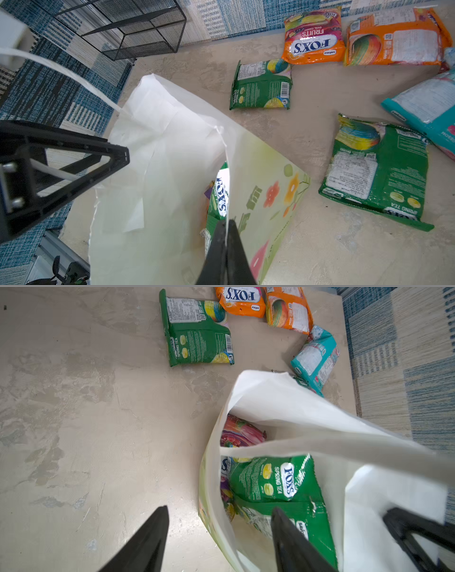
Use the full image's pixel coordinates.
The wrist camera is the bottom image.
Q1. Give the horizontal offset in the image from the fingertips to the green packet @ <270, 481>. Give it in centimetres.
A1. right by 6.3

Q2. Give the along-axis distance from the fingertip plane to the green packet @ <270, 481>. Give it in centimetres. Digits only.
A2. 7.6

